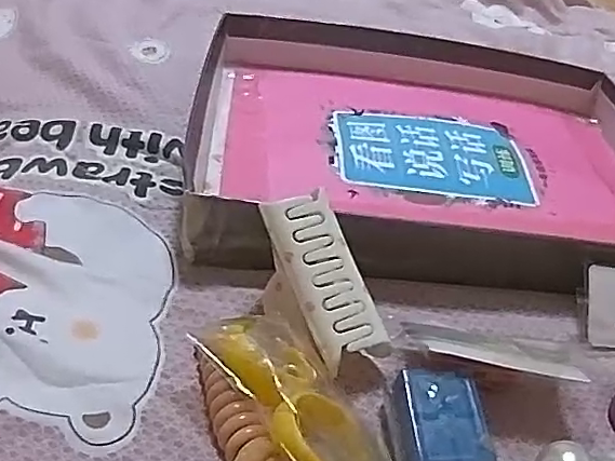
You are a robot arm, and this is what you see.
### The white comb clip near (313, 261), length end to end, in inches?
I'd guess 2.6 inches.

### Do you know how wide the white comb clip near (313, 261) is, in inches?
roughly 1.1 inches

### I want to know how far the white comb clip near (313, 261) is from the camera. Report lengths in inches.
10.1 inches from the camera.

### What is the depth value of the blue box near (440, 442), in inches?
I'd say 8.8 inches.

